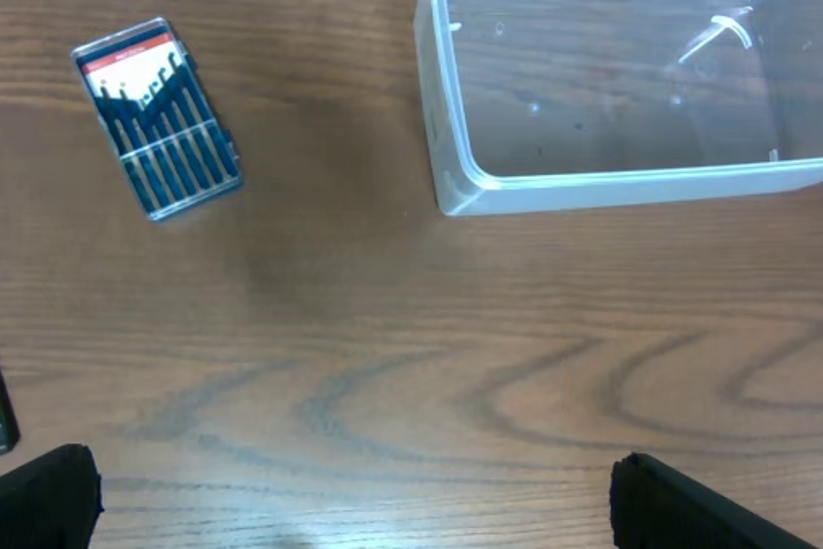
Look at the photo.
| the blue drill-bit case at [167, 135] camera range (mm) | 358 |
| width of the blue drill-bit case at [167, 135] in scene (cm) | 7.1 |
